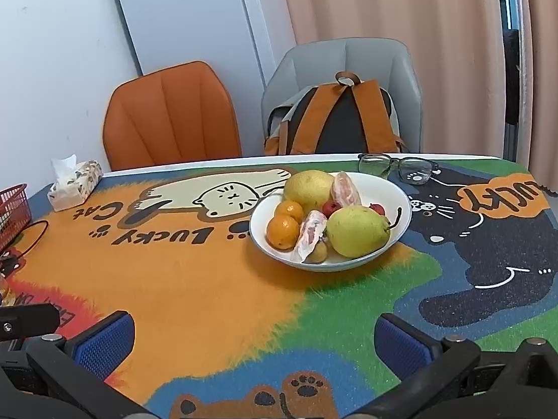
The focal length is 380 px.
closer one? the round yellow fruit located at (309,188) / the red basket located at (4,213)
Closer: the round yellow fruit
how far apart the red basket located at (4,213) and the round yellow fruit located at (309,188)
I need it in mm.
About 704 millimetres, straight-line.
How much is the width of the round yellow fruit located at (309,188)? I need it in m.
Just about 0.065 metres.
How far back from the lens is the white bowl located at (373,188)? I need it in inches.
It's 19.6 inches away.
